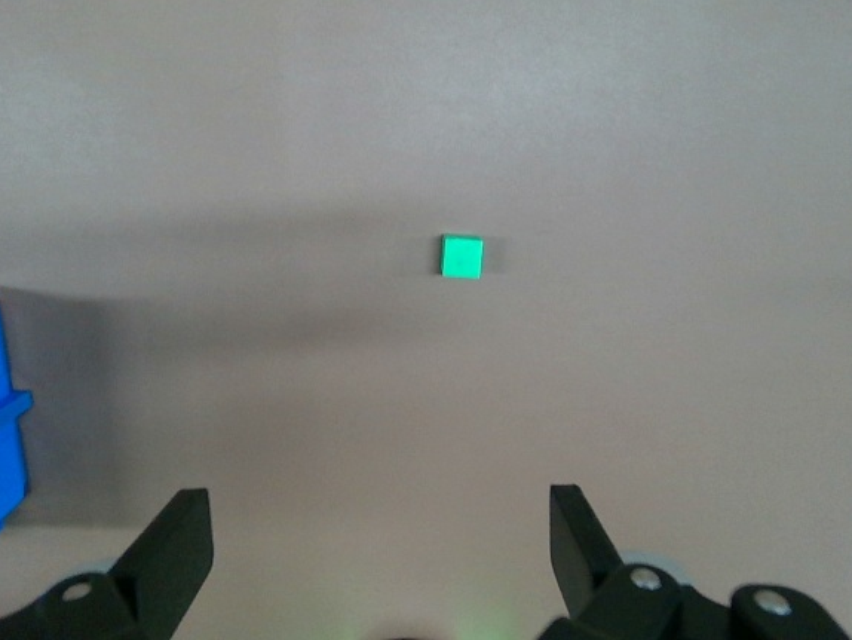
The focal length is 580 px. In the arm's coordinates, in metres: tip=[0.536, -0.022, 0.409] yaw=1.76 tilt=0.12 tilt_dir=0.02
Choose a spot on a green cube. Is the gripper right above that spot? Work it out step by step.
Green cube: pixel (463, 253)
Going straight down, the gripper lands at: (412, 248)
Offset right in the picture ≈ 0.049 m
Offset up in the picture ≈ 0.001 m
Picture right, in the arm's axes = (cos(yaw), sin(yaw)) = (cos(1.76), sin(1.76)) = (-0.188, 0.982)
Picture up, in the arm's axes = (-sin(yaw), cos(yaw)) = (-0.982, -0.188)
Move = offset right × picture right + offset up × picture up = 0.049 × (-0.188, 0.982) + 0.001 × (-0.982, -0.188) = (-0.010, 0.048) m
New position = tip + move = (0.536, -0.022) + (-0.010, 0.048) = (0.526, 0.026) m
Distance to move = √((-0.010)² + 0.048²) = 0.049 m
Lined up (within 0.02 m)? 0.049 ≥ 0.02, so no
